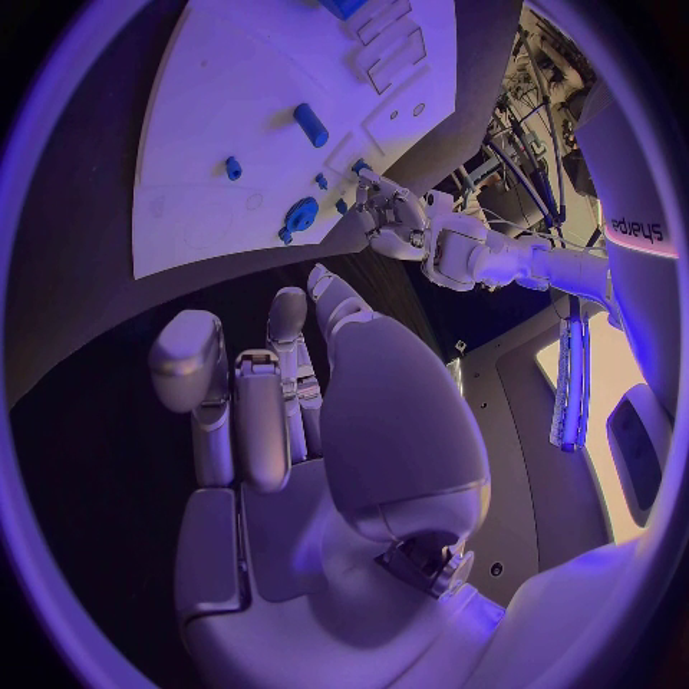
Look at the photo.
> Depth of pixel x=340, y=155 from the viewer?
Pixel x=340, y=155 sits about 224 millimeters away.
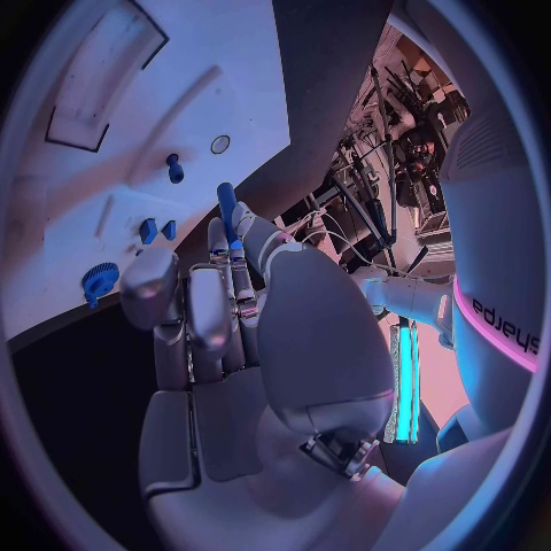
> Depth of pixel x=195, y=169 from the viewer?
Pixel x=195, y=169 sits about 145 millimeters away.
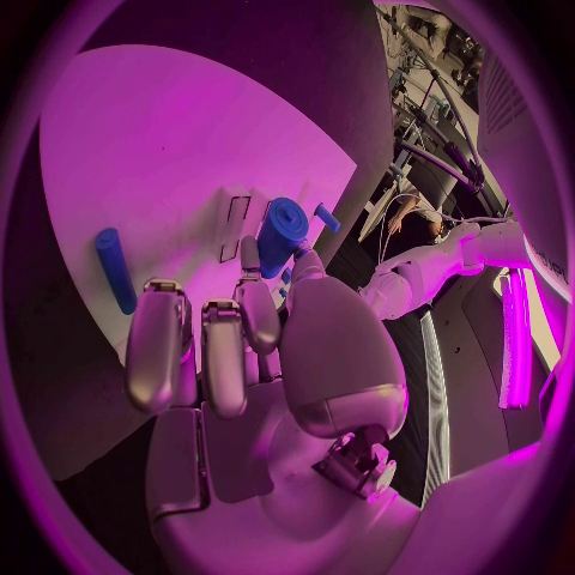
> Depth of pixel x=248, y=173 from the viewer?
Pixel x=248, y=173 sits about 113 millimeters away.
